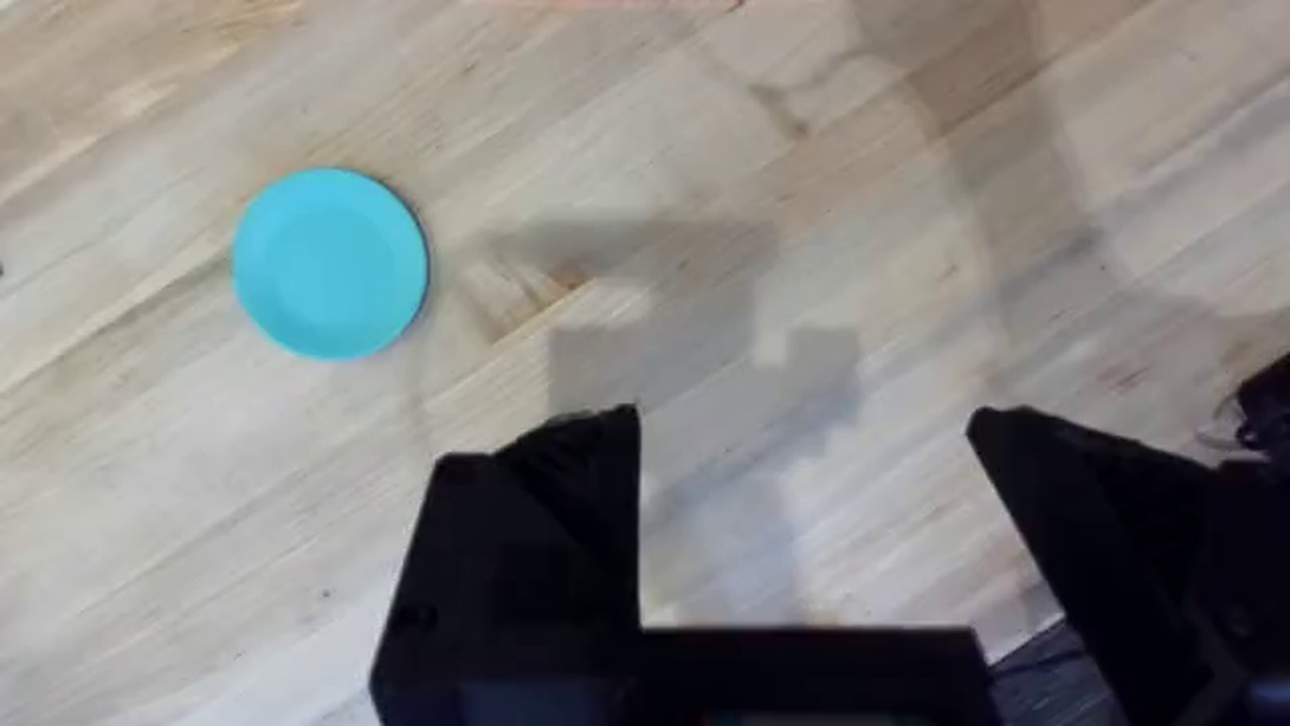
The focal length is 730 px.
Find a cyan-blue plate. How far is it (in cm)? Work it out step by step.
Position in the image: (329, 245)
Edges: (234, 264), (428, 264)
Apparent span = 428 − 234 = 194 px
Real span ≈ 11.6 cm
Depth = focal length × real span / apparent span = 730 × 11.6 / 194 = 43.6 cm
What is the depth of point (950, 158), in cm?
46.2
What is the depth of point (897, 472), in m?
0.476
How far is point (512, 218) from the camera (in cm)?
45.4
